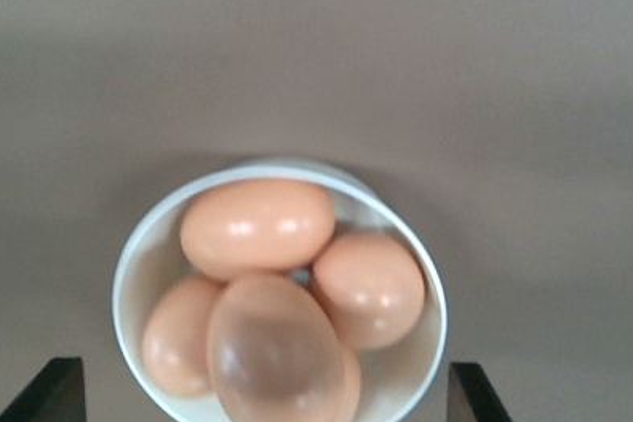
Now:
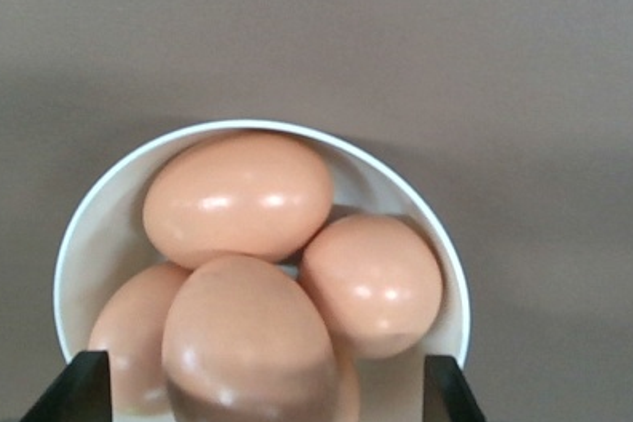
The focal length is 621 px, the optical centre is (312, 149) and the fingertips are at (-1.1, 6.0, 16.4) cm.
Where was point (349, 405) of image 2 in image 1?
[352, 383]
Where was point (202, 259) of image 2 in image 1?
[231, 274]
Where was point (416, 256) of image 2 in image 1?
[404, 269]
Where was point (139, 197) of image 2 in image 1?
[177, 223]
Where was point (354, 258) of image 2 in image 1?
[354, 272]
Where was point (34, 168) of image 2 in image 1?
[82, 196]
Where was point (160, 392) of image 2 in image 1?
[202, 382]
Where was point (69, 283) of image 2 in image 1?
[124, 296]
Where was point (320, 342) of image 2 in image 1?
[329, 341]
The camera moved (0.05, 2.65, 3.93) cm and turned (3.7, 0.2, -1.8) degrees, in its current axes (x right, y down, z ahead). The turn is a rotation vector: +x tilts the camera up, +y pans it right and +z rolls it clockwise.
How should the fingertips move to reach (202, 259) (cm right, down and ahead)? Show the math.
Match in image 1: (231, 274)
Lens distortion: small
With the camera's turn undone = (231, 274) rotated by (-3.7, -0.2, 1.8) degrees = (223, 314)
Shift in y = 314 - 259 = 55 px
Pixels from centre = 314 - 149 = 165 px
Depth = (focal length * move down - pixels from centre * move ahead) / shift = (621 * 2.65 - 165 * 3.93) / 55 = (1645.65 - 648.45) / 55 = 997.2 / 55 = 18.1 cm
Right of the camera = (x - centre x) * depth / focal length = (202 - 312) * 18.1 / 621 = -3.2 cm
Down from the camera = (y - centre y) * depth / focal length = (259 - 149) * 18.1 / 621 = 3.2 cm
Offset = (right, down, depth) - fingertips = (-3.2, 3.2, 18.1) - (-1.1, 6.0, 16.4) = (-2.1, -2.8, 1.7) cm
Between the fingers? no
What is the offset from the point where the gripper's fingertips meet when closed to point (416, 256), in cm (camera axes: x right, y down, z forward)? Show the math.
Match in image 1: (404, 269)
Lens distortion: small
With the camera's turn undone = (404, 269) rotated by (-3.7, -0.2, 1.8) degrees = (399, 314)
Shift in y = 314 - 256 = 58 px
Pixels from centre = 314 - 149 = 165 px
Depth = (focal length * move down - pixels from centre * move ahead) / shift = (621 * 2.65 - 165 * 3.93) / 58 = (1645.65 - 648.45) / 58 = 997.2 / 58 = 17.2 cm
Right of the camera = (x - centre x) * depth / focal length = (416 - 312) * 17.2 / 621 = 2.9 cm
Down from the camera = (y - centre y) * depth / focal length = (256 - 149) * 17.2 / 621 = 3.0 cm
Offset = (right, down, depth) - fingertips = (2.9, 3.0, 17.2) - (-1.1, 6.0, 16.4) = (4.0, -3.0, 0.8) cm
Between the fingers? no
